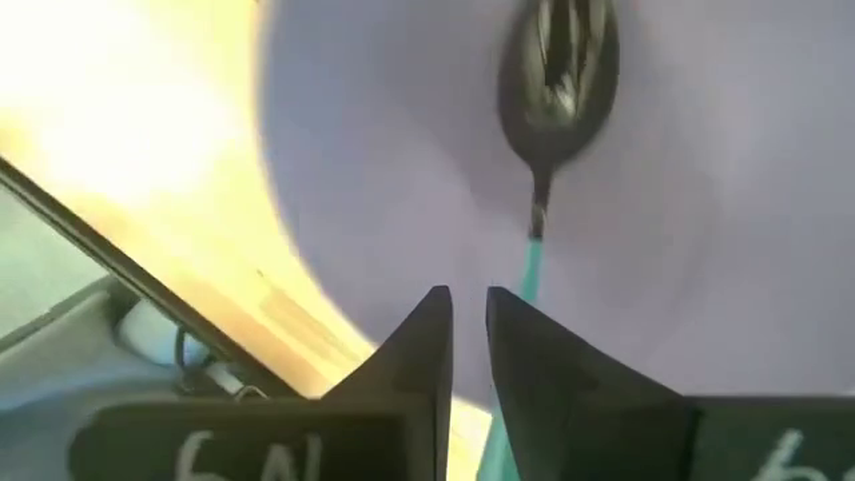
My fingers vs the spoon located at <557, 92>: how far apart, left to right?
From here, 3.4 cm right.
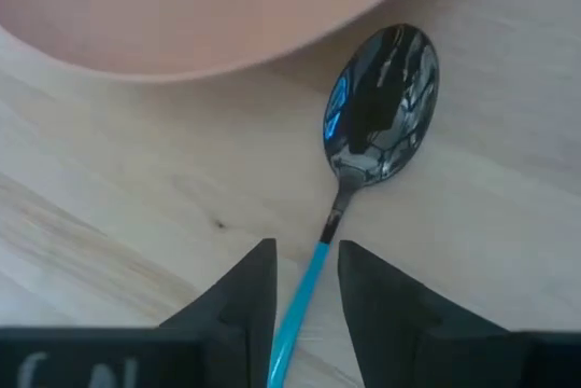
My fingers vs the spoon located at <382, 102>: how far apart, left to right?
From here, 2.4 cm right.
